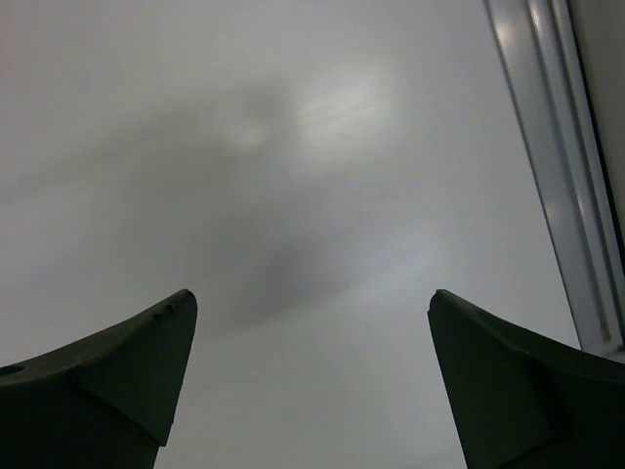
sideways alignment to the raised rail at (557,166)	Right 197 millimetres
the raised rail at (557,166) depth estimate	307 millimetres
